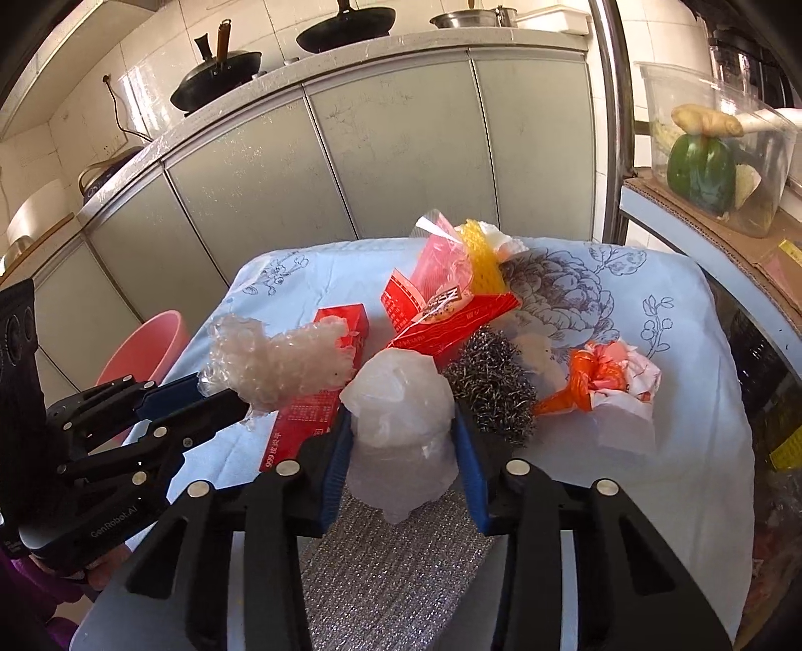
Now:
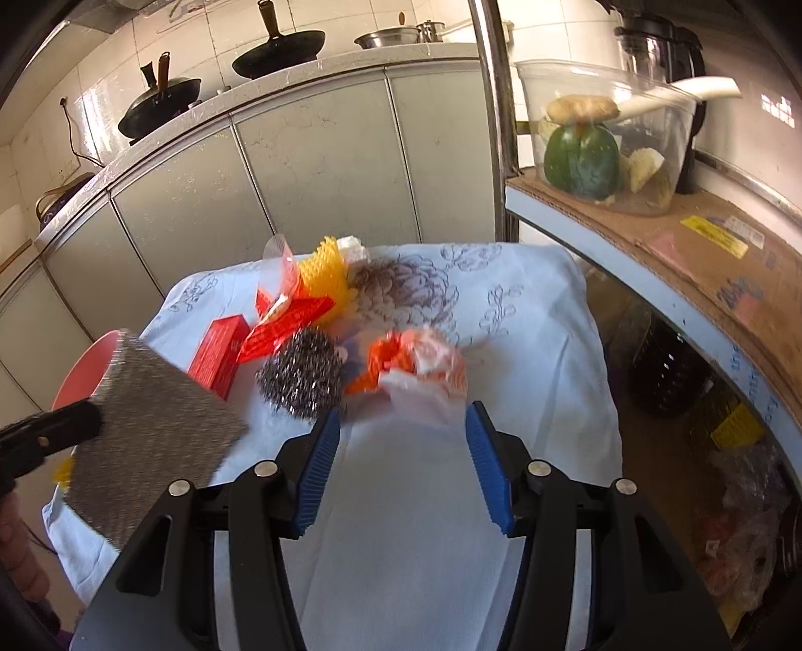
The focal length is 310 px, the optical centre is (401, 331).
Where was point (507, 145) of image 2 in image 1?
[625, 144]
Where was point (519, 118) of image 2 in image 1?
[637, 118]
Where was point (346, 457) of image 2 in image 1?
hidden
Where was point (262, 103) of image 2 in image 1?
[338, 75]
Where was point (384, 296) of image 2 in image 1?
[535, 295]
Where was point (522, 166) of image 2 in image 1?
[637, 166]
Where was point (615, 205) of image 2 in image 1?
[730, 222]
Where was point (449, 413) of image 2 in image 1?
[653, 437]
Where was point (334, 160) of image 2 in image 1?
[415, 141]
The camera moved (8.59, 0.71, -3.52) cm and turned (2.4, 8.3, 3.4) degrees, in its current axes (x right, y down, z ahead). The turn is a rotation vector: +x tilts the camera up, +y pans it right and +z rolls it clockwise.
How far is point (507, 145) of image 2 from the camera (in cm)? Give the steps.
Same point in image 1: (625, 144)
Lens distortion: too large to triangulate
Depth by eye ≈ 33.5 cm
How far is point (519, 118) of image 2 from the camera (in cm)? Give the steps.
Same point in image 1: (637, 118)
Lens distortion: too large to triangulate
Depth by eye ≈ 31.7 cm
